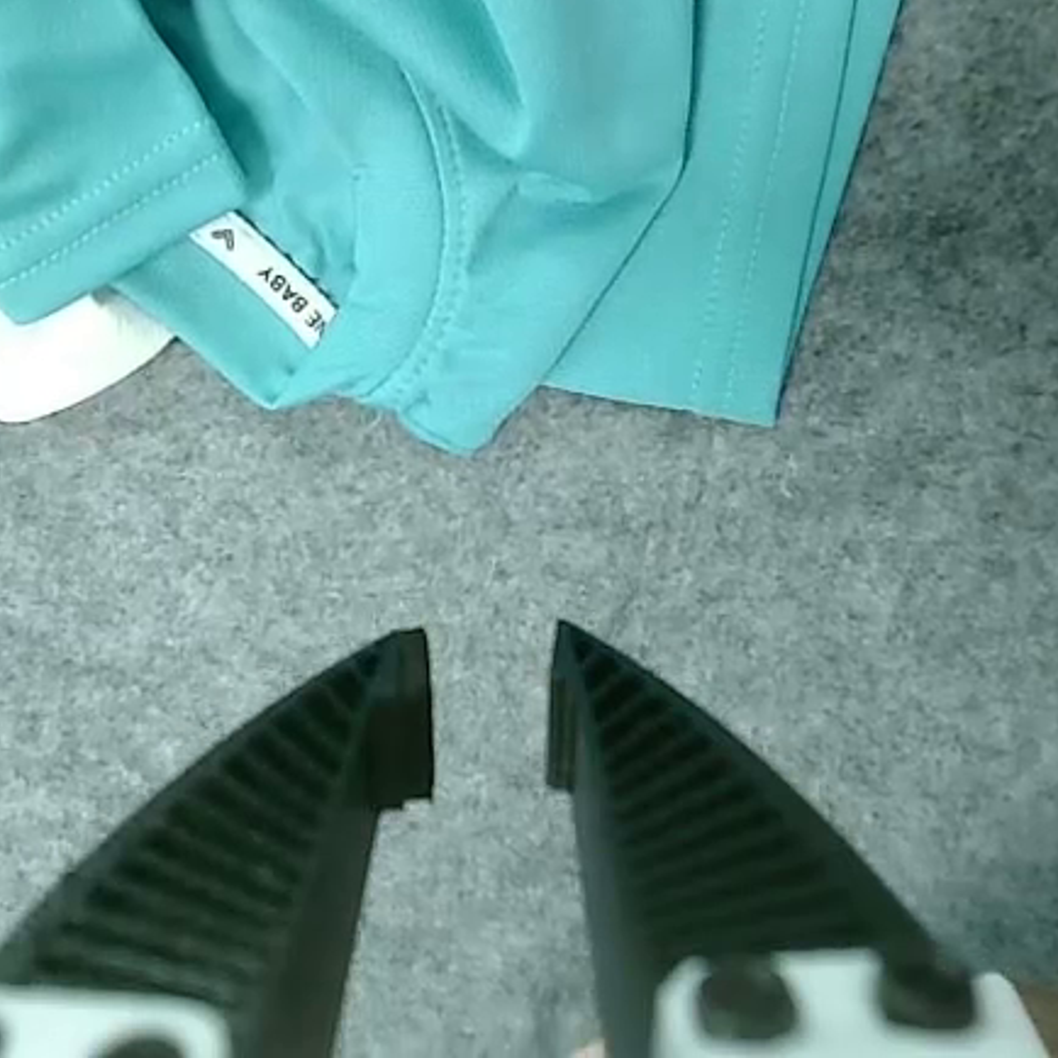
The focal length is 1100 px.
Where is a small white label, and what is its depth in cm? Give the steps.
Pixel: (230, 240)
Edges: (212, 223), (325, 327)
Size in the image = √((325 - 212)² + (327 - 223)²) = 154 px
True size ≈ 3.1 cm
Depth = focal length · true size / size in the image = 1100 · 3.1 / 154 = 22.1 cm
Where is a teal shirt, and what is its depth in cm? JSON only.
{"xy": [542, 125], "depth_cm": 19.9}
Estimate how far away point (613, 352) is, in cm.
23.0
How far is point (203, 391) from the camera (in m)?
0.25
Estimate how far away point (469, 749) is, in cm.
25.6
